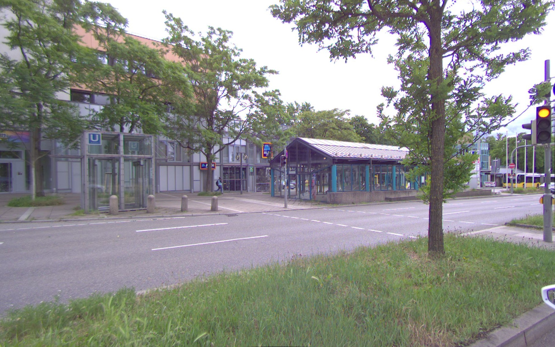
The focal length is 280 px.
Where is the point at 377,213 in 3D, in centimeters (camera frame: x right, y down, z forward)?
(421, 159, 1227)

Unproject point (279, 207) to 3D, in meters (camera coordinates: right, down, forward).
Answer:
(0.02, 1.66, 15.66)

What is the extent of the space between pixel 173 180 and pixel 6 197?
1273 cm

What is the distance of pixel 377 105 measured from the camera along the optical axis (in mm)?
5145

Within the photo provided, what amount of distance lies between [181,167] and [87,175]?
15.3m

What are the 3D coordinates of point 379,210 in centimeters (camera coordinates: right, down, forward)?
(493, 163, 1397)

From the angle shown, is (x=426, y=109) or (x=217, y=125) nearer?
(x=426, y=109)

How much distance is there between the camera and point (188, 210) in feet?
43.3

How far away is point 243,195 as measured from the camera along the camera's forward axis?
22.8m

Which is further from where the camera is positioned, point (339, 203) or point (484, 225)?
point (339, 203)

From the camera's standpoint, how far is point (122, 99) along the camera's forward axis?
15.9 meters

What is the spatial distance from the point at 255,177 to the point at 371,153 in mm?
20363

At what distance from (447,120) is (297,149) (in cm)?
1902

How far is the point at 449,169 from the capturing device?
459 cm

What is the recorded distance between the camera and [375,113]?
195 inches

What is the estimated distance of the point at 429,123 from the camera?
4.30 m

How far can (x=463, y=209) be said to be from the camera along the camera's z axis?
1400 cm

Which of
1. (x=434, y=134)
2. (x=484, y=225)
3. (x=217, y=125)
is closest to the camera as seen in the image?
(x=434, y=134)

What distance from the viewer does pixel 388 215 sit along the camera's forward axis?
1176cm

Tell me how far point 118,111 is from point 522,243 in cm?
1639

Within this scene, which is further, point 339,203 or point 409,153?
point 339,203

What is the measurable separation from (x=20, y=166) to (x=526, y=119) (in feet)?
98.2

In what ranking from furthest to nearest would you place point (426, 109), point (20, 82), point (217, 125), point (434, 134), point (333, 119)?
1. point (333, 119)
2. point (217, 125)
3. point (20, 82)
4. point (426, 109)
5. point (434, 134)
